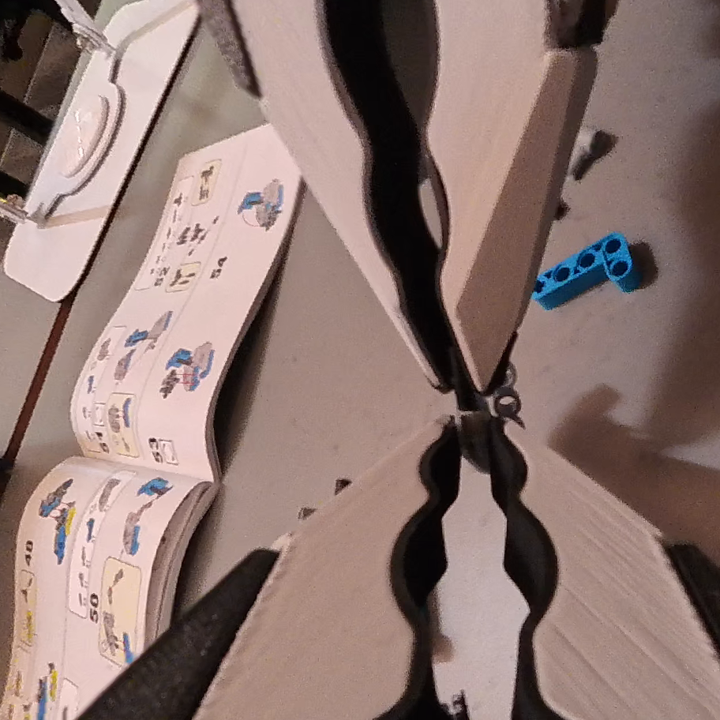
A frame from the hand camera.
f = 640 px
depth reading for the surface at <406, 508>: 100 mm.
the surface at <213, 399> vs the surface at <463, 473> nearer camera: The surface at <463, 473>.
the surface at <470, 125> camera range: 108 mm.
